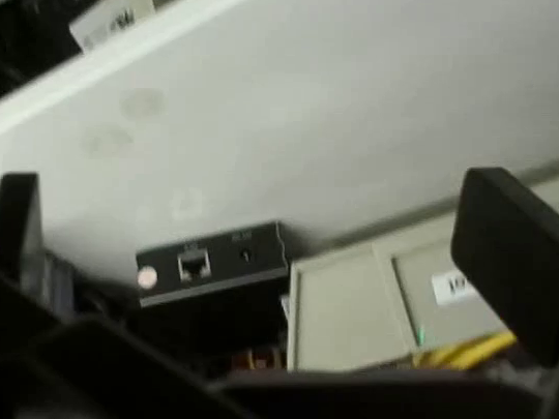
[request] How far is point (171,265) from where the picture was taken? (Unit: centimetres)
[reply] Point (171,265) appears at a camera distance of 44.3 cm.
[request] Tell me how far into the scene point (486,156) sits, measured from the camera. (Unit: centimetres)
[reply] The distance from the camera to point (486,156) is 44.3 cm.
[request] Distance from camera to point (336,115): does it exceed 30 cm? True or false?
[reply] True
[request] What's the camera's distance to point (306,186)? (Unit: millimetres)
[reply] The range from the camera to point (306,186) is 433 mm.
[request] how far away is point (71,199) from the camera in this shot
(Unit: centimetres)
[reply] Along the camera's viewing axis, point (71,199) is 39.7 cm out.
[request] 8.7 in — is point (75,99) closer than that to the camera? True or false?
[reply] False
